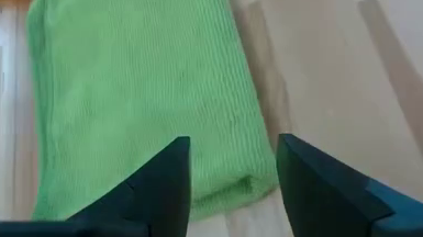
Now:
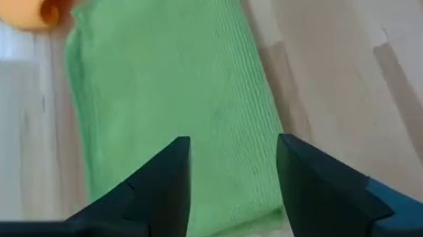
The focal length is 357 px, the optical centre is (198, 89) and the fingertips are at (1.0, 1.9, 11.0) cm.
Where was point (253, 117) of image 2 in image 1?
[223, 82]
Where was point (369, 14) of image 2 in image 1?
out of view
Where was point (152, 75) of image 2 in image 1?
[117, 39]
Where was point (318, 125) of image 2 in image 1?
[296, 94]
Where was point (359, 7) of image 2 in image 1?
out of view
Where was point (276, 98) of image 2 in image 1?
[250, 61]
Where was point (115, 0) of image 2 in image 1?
out of view
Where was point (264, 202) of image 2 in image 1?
[227, 173]
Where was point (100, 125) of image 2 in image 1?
[58, 96]
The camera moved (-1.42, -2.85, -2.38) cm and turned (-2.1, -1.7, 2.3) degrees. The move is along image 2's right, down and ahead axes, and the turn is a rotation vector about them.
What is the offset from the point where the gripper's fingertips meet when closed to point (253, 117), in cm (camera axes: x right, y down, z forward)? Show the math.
Same point in image 1: (223, 82)
Lens distortion: small
Without the rotation = (223, 82) rotated by (2.1, 1.7, -2.3) degrees = (233, 68)
Disparity in y = 68 - 117 = -49 px
Pixels from centre = 68 - 89 = -21 px
Depth = (focal length * move down - pixels from centre * move ahead) / disparity = (357 * (-2.85) - (-21) * (-2.38)) / (-49) = (-1017.45 - 49.98) / (-49) = -1067.43 / (-49) = 21.8 cm
Right of the camera = (x - centre x) * depth / focal length = (253 - 198) * 21.8 / 357 = 3.4 cm
Down from the camera = (y - centre y) * depth / focal length = (117 - 89) * 21.8 / 357 = 1.7 cm
From the fingertips = (right, down, depth) - fingertips = (3.4, 1.7, 21.8) - (1.0, 1.9, 11.0) = (2.4, -0.2, 10.8) cm
Between the fingers? no
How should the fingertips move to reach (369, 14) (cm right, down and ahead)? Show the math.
Same point in image 1: out of view, so can't triangulate
Estimated depth ≈ 19.1 cm
Right of the camera = (x - centre x) * depth / focal length = (369 - 198) * 19.1 / 357 = 9.1 cm
Down from the camera = (y - centre y) * depth / focal length = (14 - 89) * 19.1 / 357 = -4.0 cm
From the fingertips = (right, down, depth) - fingertips = (9.1, -4.0, 19.1) - (1.0, 1.9, 11.0) = (8.1, -5.9, 8.1) cm
Between the fingers? no
